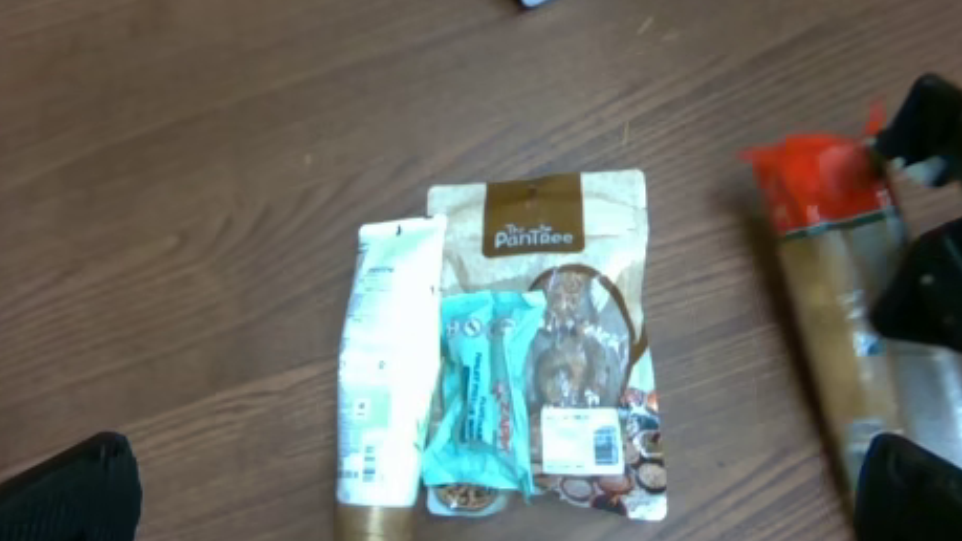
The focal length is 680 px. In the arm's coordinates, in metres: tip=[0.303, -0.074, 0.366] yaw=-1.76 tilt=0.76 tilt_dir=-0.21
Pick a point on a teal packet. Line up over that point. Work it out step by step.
Teal packet: pixel (476, 453)
Going straight down, the gripper lands at: (475, 454)
Error right in the picture ≈ 0.001 m
Error up in the picture ≈ 0.000 m
Picture right, in the arm's axes = (cos(yaw), sin(yaw)) = (cos(-1.76), sin(-1.76)) = (-0.188, -0.982)
Picture up, in the arm's axes = (-sin(yaw), cos(yaw)) = (0.982, -0.188)
Move = error right * picture right + error up * picture up = 0.001 * (-0.188, -0.982) + 0.000 * (0.982, -0.188) = (0.000, -0.001) m
New position = tip + move = (0.303, -0.074) + (0.000, -0.001) = (0.303, -0.075) m
Distance to move = sqrt(0.000^2 + (-0.001)^2) = 0.001 m
Lined up to begin with (within 0.02 m)? 0.001 < 0.02, so yes
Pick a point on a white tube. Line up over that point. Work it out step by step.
White tube: pixel (388, 344)
Going straight down, the gripper lands at: (475, 454)
Error right in the picture ≈ -0.057 m
Error up in the picture ≈ 0.069 m
Picture right, in the arm's axes = (cos(yaw), sin(yaw)) = (cos(-1.76), sin(-1.76)) = (-0.188, -0.982)
Picture up, in the arm's axes = (-sin(yaw), cos(yaw)) = (0.982, -0.188)
Move = error right * picture right + error up * picture up = -0.057 * (-0.188, -0.982) + 0.069 * (0.982, -0.188) = (0.078, 0.043) m
New position = tip + move = (0.303, -0.074) + (0.078, 0.043) = (0.381, -0.031) m
Distance to move = sqrt(0.078^2 + 0.043^2) = 0.089 m
Lined up to begin with (within 0.02 m)? 0.089 >= 0.02, so no
